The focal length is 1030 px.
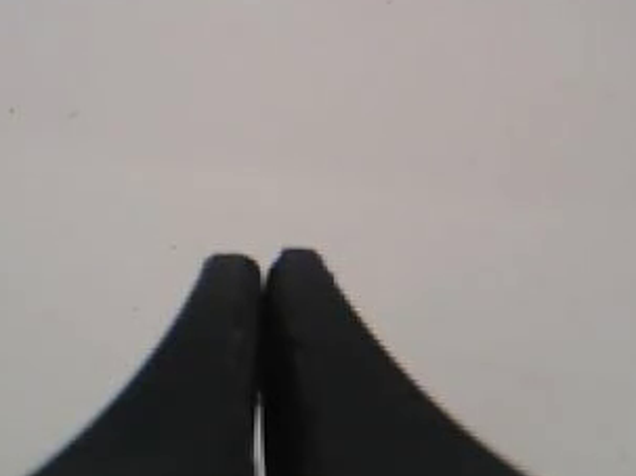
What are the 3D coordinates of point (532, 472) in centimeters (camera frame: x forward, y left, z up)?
(34.6, -6.7, -7.2)

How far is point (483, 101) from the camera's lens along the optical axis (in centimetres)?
50.4

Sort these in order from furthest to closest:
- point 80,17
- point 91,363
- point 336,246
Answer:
point 80,17, point 336,246, point 91,363

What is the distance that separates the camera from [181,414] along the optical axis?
0.271 ft

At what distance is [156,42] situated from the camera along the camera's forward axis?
502 millimetres

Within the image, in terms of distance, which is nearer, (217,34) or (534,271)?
(534,271)

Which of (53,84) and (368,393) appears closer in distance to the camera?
(368,393)

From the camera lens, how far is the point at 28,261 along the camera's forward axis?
0.378 metres

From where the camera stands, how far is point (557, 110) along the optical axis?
50.9 cm

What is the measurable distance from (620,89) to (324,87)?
6.13 inches

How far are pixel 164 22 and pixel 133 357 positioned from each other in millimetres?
225

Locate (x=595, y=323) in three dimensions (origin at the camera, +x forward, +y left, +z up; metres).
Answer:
(0.400, -0.102, -0.031)

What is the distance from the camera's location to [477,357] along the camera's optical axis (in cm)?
37.7

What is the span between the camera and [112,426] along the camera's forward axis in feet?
0.262

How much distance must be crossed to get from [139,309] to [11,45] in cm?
18.3

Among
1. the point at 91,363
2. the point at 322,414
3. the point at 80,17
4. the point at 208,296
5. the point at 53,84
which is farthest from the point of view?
the point at 80,17

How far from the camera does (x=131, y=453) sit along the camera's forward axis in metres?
0.076

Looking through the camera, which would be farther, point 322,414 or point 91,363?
point 91,363

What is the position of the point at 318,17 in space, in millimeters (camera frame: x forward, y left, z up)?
(545, 0, 118)

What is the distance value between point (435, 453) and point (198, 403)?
0.019 m

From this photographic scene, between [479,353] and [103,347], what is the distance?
0.431 ft

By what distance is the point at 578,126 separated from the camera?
50.0 centimetres

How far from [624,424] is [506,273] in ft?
0.238
